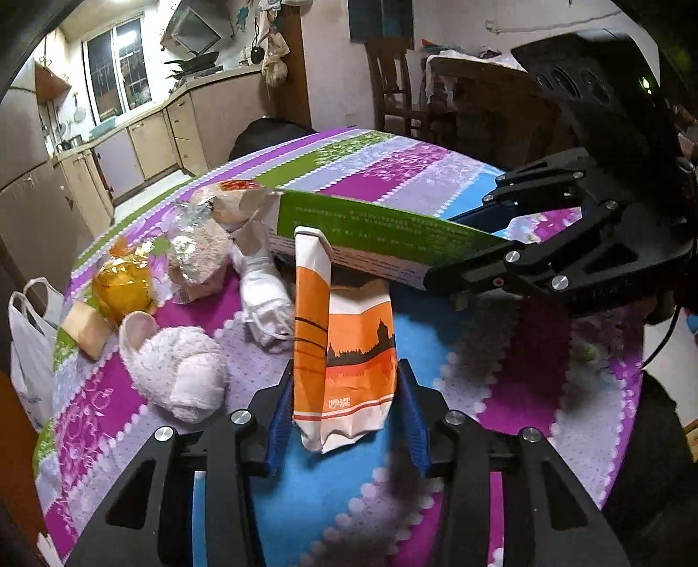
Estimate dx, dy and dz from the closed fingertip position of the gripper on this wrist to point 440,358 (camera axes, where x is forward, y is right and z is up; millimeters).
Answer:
(3, 48, 3)

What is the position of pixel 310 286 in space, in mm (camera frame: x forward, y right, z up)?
(101, -15, 4)

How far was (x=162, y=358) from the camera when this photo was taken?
10.2 cm

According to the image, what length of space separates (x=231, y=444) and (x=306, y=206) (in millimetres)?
115

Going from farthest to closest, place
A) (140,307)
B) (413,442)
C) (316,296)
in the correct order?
(140,307)
(316,296)
(413,442)

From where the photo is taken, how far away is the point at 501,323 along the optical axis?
5.69 inches

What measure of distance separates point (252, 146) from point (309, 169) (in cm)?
107.9

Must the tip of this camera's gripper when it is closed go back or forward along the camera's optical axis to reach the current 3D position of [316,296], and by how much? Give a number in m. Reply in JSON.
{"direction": "back", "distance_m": 0.028}

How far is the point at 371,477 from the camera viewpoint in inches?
3.80

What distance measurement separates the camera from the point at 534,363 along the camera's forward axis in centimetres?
12.5

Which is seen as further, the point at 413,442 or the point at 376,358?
the point at 376,358

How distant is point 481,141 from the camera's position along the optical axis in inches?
51.02

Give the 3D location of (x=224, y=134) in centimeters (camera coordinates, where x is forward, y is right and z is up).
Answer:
(123.3, -72.4, 94.5)

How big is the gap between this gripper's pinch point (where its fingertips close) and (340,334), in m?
0.02

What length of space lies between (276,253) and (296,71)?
1.51 meters

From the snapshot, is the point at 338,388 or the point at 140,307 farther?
the point at 140,307

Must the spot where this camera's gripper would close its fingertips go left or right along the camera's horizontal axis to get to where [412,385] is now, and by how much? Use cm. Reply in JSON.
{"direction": "right", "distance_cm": 2.5}

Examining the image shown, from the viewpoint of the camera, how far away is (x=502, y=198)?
0.14 metres

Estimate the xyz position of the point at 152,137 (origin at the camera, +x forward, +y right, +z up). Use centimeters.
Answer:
(180.1, -198.1, 161.4)

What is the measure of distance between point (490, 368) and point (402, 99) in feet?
6.71

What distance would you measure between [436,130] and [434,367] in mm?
2010

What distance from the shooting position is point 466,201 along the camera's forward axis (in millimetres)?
246

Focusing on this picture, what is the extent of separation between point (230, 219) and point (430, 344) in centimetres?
16.5

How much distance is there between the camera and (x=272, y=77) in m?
1.05

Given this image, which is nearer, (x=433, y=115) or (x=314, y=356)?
(x=314, y=356)

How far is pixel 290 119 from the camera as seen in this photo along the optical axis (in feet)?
4.36

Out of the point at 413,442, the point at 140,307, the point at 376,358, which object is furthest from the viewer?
the point at 140,307
